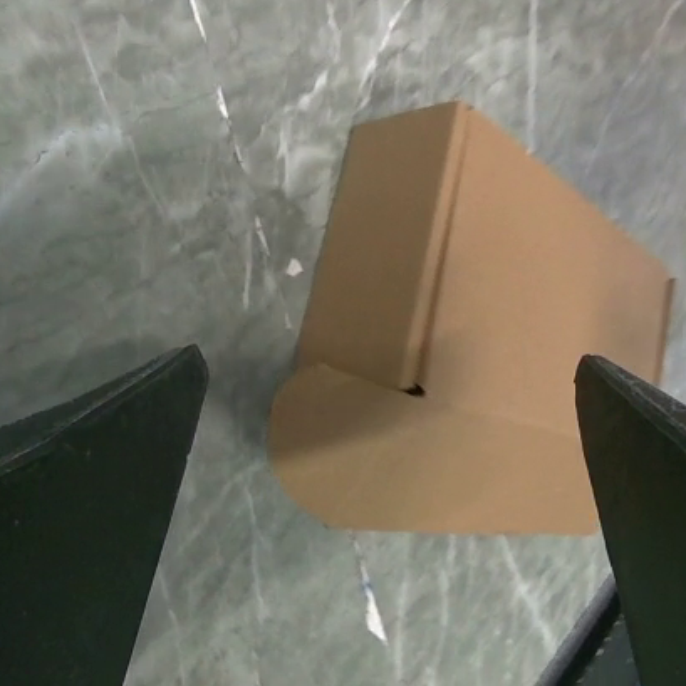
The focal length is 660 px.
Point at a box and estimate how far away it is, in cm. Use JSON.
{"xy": [468, 280], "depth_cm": 20.3}
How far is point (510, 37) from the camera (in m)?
0.310
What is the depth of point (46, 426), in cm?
9.7
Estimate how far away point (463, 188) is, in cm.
20.1
